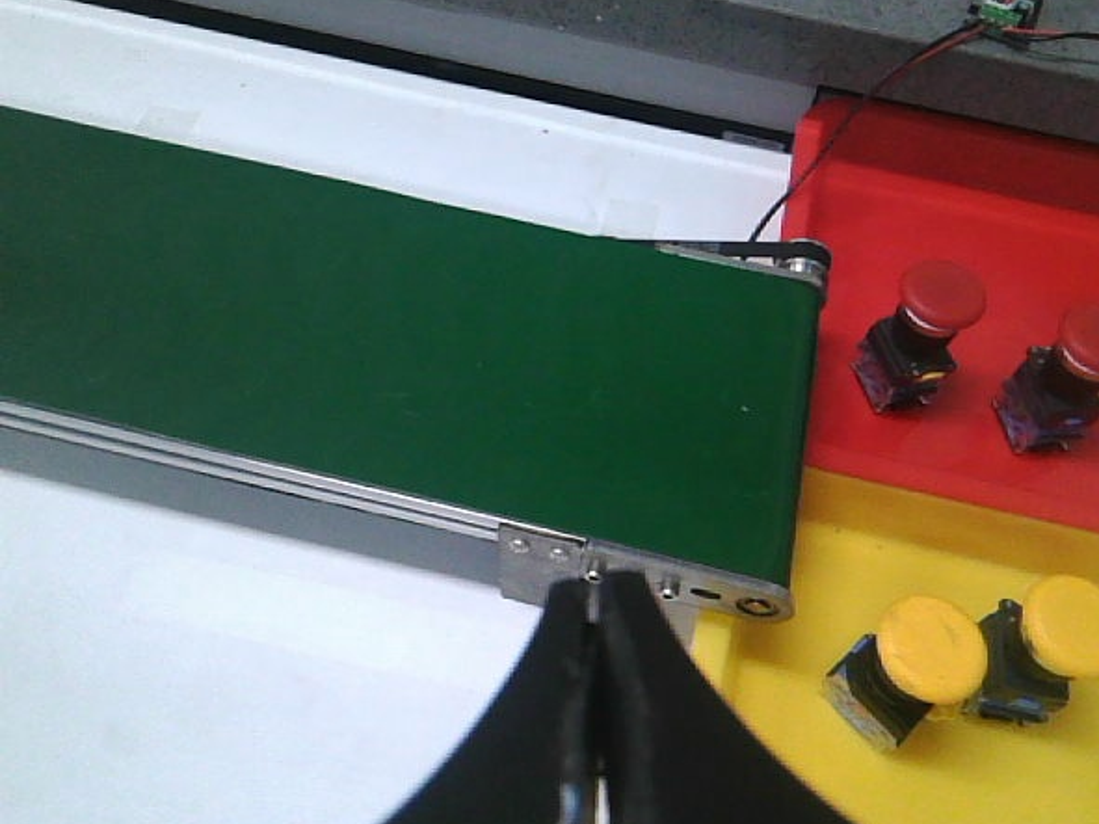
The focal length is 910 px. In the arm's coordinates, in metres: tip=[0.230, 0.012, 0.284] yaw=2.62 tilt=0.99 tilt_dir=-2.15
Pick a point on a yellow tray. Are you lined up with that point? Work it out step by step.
Yellow tray: at (1088, 787)
Where the gripper would land if lowered vertically: below the image
Offset right in the image ~ 0.214 m
Offset up in the image ~ 0.047 m
Image right, in the arm's axes = (cos(yaw), sin(yaw)) = (cos(2.62), sin(2.62)) = (-0.867, 0.498)
Image up, in the arm's axes = (-sin(yaw), cos(yaw)) = (-0.498, -0.867)
Move = offset right * image right + offset up * image up = 0.214 * (-0.867, 0.498) + 0.047 * (-0.498, -0.867) = (-0.209, 0.066) m
Target = tip + move = (0.230, 0.012) + (-0.209, 0.066) = (0.021, 0.078) m
Length of the move = sqrt((-0.209)**2 + 0.066**2) = 0.219 m
Lined up (within 0.02 m)? 0.219 >= 0.02, so no
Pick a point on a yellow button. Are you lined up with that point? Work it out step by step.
Yellow button: at (932, 648)
Where the gripper would land if lowered vertically: below the image
Offset right in the image ~ 0.128 m
Offset up in the image ~ 0.074 m
Image right, in the arm's axes = (cos(yaw), sin(yaw)) = (cos(2.62), sin(2.62)) = (-0.867, 0.498)
Image up, in the arm's axes = (-sin(yaw), cos(yaw)) = (-0.498, -0.867)
Move = offset right * image right + offset up * image up = 0.128 * (-0.867, 0.498) + 0.074 * (-0.498, -0.867) = (-0.148, 0.000) m
Target = tip + move = (0.230, 0.012) + (-0.148, 0.000) = (0.082, 0.012) m
Length of the move = sqrt((-0.148)**2 + 0.000**2) = 0.148 m
Lined up (within 0.02 m)? 0.148 >= 0.02, so no
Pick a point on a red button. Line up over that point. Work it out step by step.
Red button: at (943, 294)
Where the gripper would land if lowered vertically: below the image
Offset right in the image ~ 0.167 m
Offset up in the image ~ 0.233 m
Image right, in the arm's axes = (cos(yaw), sin(yaw)) = (cos(2.62), sin(2.62)) = (-0.867, 0.498)
Image up, in the arm's axes = (-sin(yaw), cos(yaw)) = (-0.498, -0.867)
Move = offset right * image right + offset up * image up = 0.167 * (-0.867, 0.498) + 0.233 * (-0.498, -0.867) = (-0.261, -0.119) m
Target = tip + move = (0.230, 0.012) + (-0.261, -0.119) = (-0.031, -0.107) m
Length of the move = sqrt((-0.261)**2 + (-0.119)**2) = 0.287 m
Lined up to begin with (within 0.02 m)? 0.287 >= 0.02, so no
